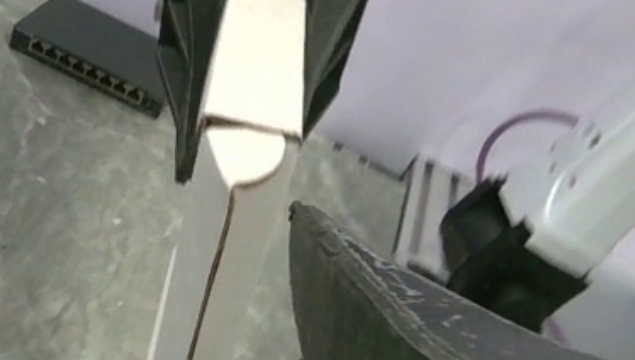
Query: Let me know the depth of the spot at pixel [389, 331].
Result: 9.1 centimetres.
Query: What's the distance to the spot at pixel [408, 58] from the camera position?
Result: 77.5 centimetres.
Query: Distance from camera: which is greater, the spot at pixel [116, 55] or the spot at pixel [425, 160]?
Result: The spot at pixel [425, 160].
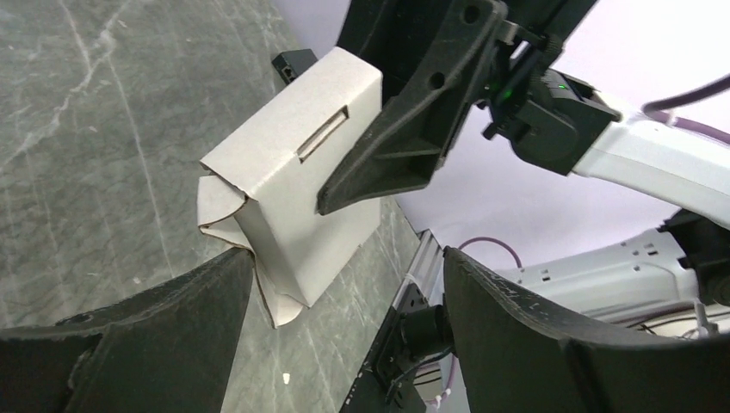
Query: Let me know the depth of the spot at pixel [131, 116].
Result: 33.5 centimetres.
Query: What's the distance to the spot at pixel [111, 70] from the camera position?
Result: 33.8 centimetres.
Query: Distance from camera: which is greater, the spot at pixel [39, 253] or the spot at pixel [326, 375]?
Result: The spot at pixel [326, 375].
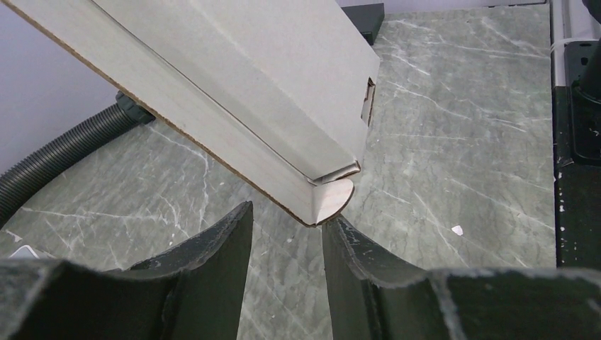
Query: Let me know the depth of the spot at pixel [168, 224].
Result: 37.5 centimetres.
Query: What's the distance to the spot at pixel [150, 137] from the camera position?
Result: 50.9 centimetres.
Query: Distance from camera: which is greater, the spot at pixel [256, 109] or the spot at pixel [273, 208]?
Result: The spot at pixel [273, 208].
